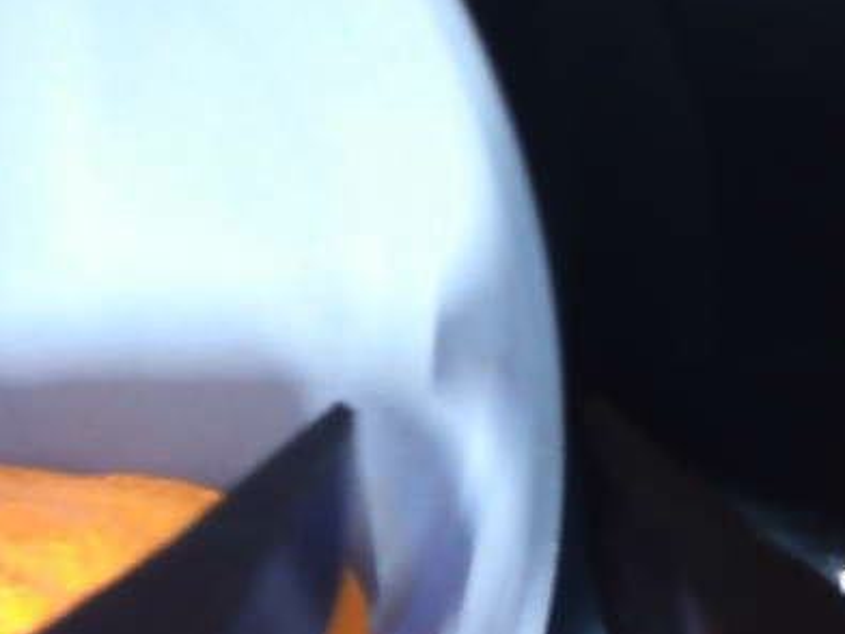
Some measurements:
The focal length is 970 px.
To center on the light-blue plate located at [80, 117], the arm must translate left.
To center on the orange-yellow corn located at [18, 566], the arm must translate left.
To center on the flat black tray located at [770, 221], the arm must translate right.
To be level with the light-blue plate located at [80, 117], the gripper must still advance 3.7 cm.
